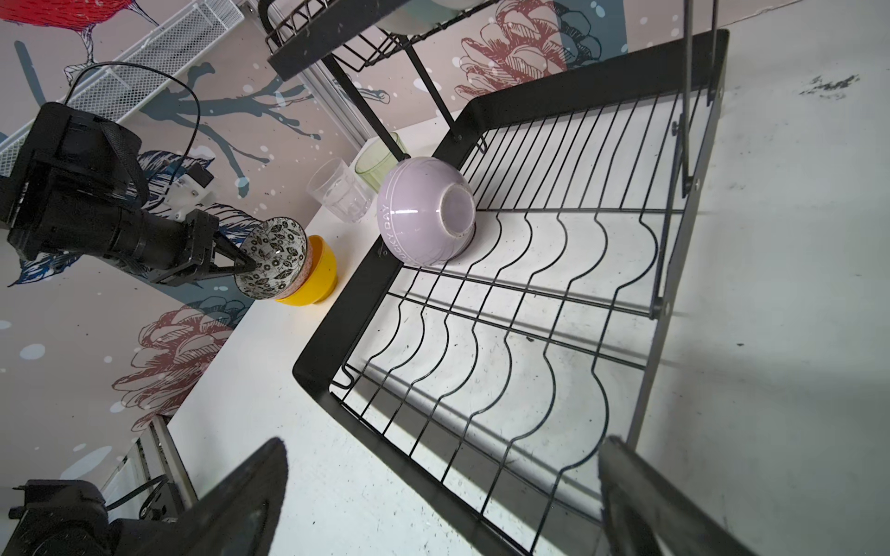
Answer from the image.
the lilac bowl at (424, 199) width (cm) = 9.7
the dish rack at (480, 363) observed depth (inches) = 10.9
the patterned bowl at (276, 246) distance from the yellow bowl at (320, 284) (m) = 0.081
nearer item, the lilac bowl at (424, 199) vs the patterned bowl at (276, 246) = lilac bowl
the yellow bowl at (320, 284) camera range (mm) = 471
